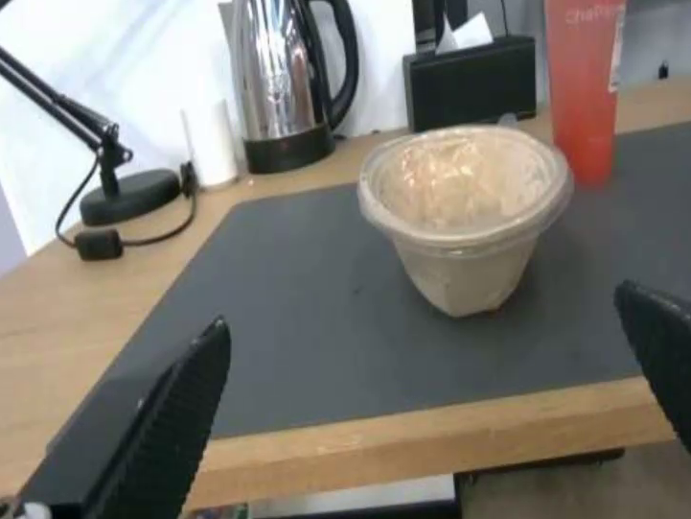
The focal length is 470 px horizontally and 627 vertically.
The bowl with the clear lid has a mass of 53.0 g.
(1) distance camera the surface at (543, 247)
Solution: approximately 0.377 metres
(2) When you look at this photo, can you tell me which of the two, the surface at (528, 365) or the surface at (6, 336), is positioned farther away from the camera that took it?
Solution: the surface at (6, 336)
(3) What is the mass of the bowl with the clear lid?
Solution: 53.0 g
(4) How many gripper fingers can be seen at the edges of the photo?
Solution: There are two gripper fingers.
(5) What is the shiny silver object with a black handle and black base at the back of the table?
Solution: An electric kettle
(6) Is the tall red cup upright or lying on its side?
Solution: The tall red cup is upright.
